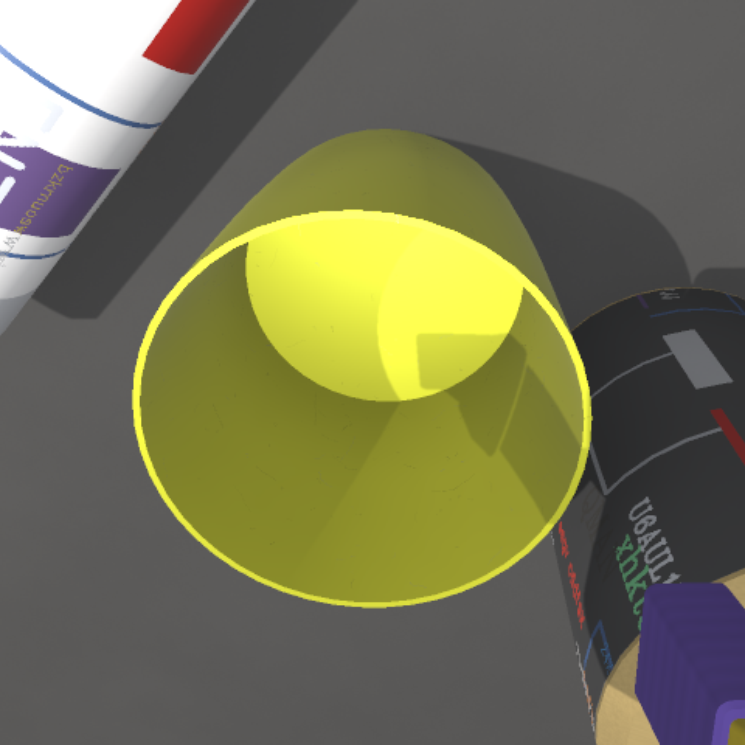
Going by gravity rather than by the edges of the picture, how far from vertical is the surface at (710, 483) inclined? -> 0 deg.
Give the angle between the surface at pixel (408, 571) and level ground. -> 90 deg.
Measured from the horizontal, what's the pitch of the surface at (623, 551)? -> 90 deg.
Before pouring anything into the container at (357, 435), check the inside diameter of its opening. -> 7.6 centimetres.
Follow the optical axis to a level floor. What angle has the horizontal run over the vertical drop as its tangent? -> 27 deg.
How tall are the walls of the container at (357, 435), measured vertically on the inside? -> 7.7 centimetres.
